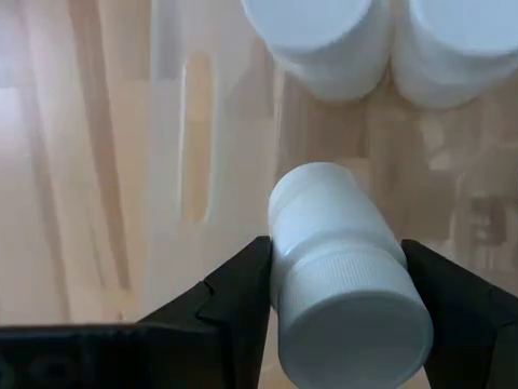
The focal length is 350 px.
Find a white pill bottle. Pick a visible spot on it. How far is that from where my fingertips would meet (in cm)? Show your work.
Where the fingertips would meet: at (342, 258), depth: about 11.0 cm
White pill bottle: at (334, 249), depth: about 8.5 cm
Ahead = object depth - fingertip depth = 8.5 - 11.0 = -2.5 cm
Right of the fingertips: about -0.4 cm
Down from the fingertips: about -0.6 cm
Distance = sqrt(ahead^2 + right^2 + down^2) = sqrt((-2.5)^2 + (-0.4)^2 + (-0.6)^2) = 2.6 cm
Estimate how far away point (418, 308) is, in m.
0.07
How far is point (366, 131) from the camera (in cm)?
16.2
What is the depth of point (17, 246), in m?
0.21
